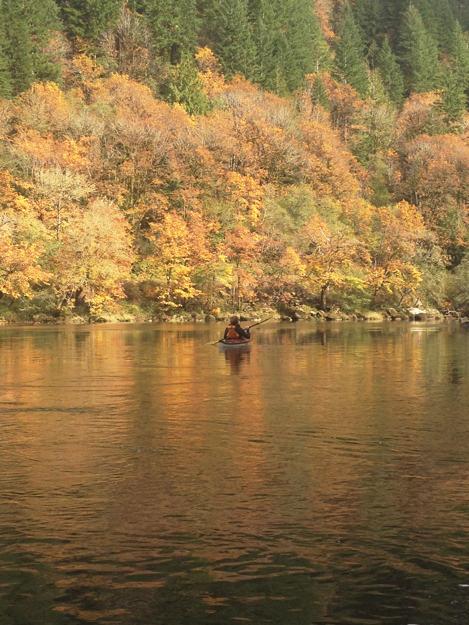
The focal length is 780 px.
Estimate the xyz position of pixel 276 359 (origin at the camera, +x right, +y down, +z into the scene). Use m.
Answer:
(1.53, 1.73, 28.48)

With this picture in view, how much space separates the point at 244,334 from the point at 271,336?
8.84 meters

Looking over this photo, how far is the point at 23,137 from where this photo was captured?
6556 cm

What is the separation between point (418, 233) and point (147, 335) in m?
41.9

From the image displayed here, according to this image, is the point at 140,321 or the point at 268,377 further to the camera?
the point at 140,321

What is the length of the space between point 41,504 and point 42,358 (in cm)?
1991

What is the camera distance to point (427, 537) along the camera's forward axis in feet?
27.0

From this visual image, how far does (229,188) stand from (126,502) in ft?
205

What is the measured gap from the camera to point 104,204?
204 feet

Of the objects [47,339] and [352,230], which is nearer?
[47,339]

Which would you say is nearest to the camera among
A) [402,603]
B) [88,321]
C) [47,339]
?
[402,603]

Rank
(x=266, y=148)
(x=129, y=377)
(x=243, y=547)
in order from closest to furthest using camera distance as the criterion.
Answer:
1. (x=243, y=547)
2. (x=129, y=377)
3. (x=266, y=148)

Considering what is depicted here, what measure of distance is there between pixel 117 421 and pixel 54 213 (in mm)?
47654

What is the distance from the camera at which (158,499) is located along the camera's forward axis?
975cm

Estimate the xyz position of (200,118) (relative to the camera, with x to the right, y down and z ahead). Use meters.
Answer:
(-3.32, -19.16, 76.75)

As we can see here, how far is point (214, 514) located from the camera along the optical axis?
29.9ft

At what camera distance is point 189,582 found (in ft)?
23.5

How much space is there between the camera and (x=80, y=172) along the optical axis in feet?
218

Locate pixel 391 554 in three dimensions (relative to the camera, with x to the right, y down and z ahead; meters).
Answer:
(1.57, 2.42, 7.76)

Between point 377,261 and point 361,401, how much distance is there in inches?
2302

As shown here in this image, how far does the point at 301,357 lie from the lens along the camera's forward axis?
29.3 metres

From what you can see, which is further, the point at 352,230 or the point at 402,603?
the point at 352,230

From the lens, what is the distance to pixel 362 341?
38.4m
